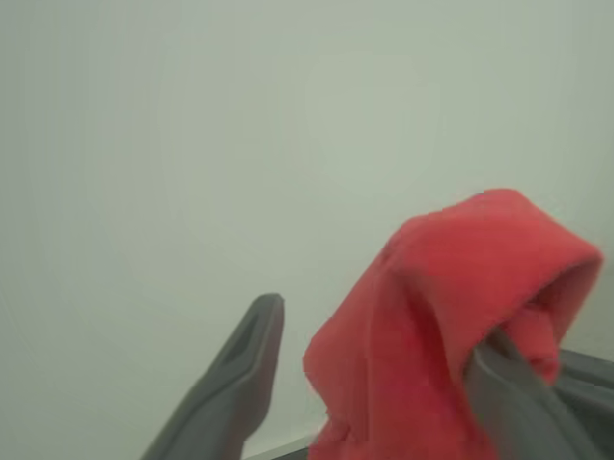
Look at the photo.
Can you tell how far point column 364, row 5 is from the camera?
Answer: 572mm
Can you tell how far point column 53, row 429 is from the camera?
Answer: 581mm
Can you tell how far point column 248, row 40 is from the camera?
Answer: 536mm
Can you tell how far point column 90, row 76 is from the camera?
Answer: 489mm
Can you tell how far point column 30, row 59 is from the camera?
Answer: 466mm
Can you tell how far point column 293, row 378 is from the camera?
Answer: 692mm
